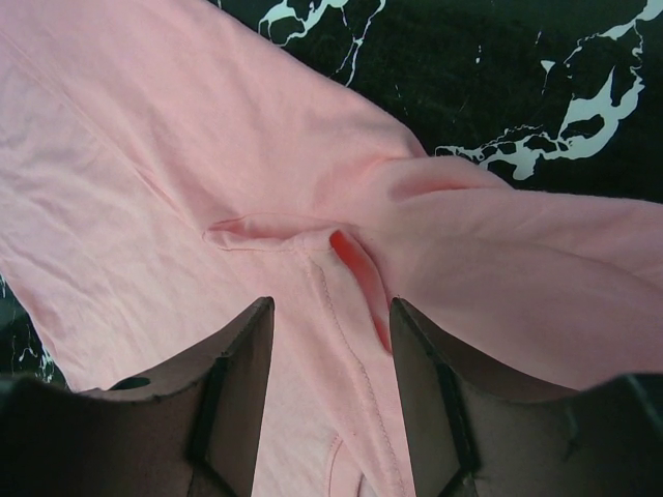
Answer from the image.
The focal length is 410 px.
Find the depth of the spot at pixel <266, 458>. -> 22.9 centimetres
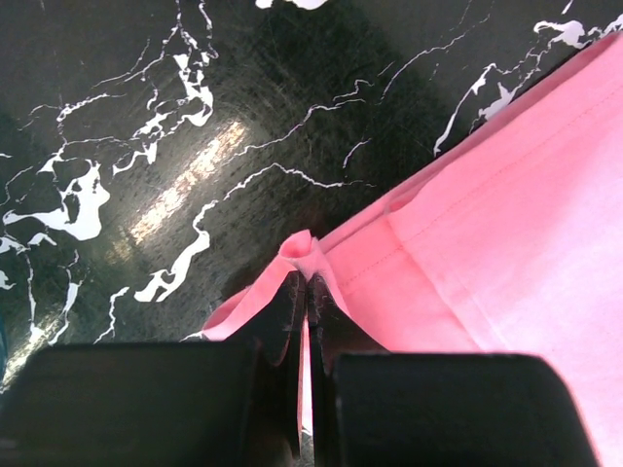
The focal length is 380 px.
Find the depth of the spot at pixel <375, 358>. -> 3.4 centimetres
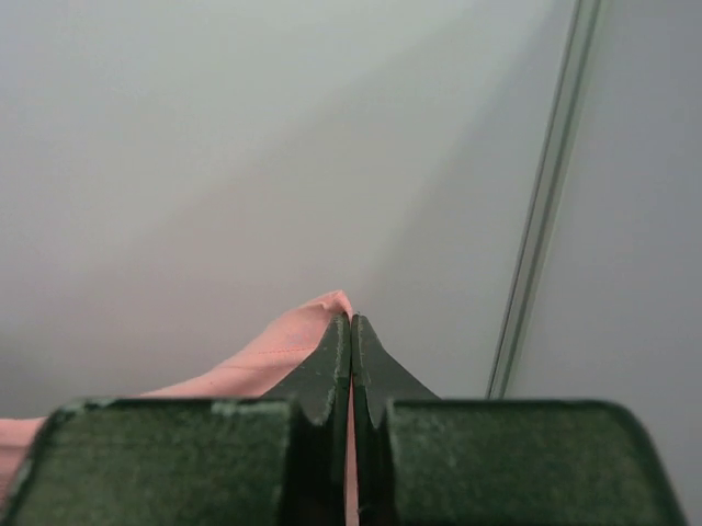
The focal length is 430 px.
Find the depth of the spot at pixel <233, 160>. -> 59.3 centimetres
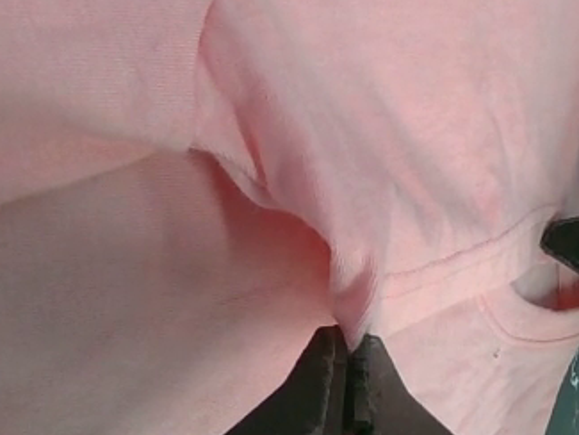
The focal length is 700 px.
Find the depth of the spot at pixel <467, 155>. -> 19.7 centimetres
